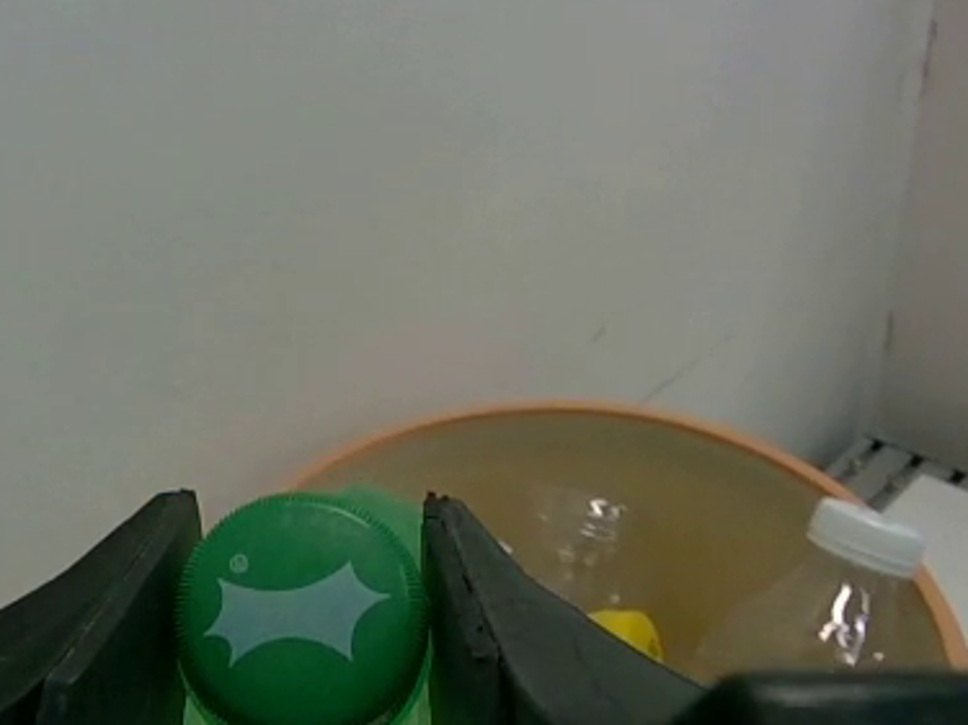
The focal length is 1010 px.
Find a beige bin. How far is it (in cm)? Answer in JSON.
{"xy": [718, 504], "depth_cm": 38.9}
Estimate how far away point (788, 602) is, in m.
0.319
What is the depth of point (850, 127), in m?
0.631
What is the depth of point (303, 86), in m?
0.354
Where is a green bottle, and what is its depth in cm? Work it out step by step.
Location: (300, 599)
Endpoints: (190, 690), (425, 678)
Apparent size = √((425 − 190)² + (690 − 678)²) = 235 px
Actual size ≈ 2.7 cm
Depth = focal length × actual size / apparent size = 1010 × 2.7 / 235 = 11.6 cm
